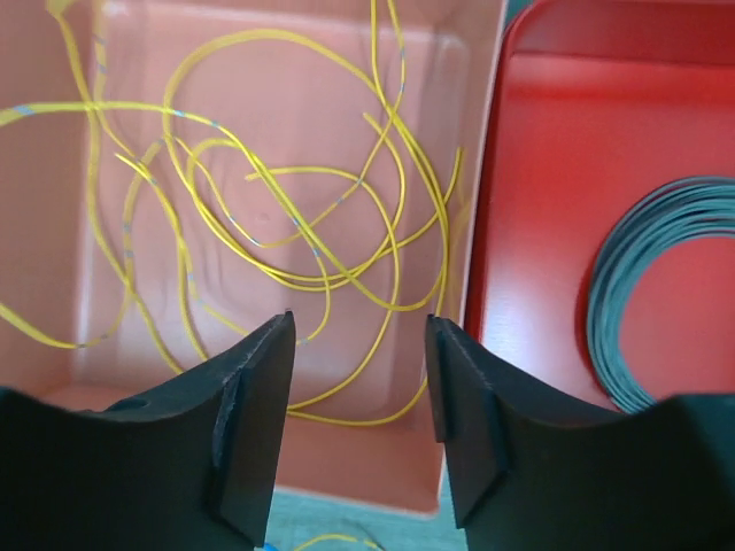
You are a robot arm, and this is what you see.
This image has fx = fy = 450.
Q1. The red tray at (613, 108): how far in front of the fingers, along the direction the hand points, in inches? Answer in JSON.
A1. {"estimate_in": 4.4}

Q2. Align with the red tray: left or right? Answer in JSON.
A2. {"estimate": "right"}

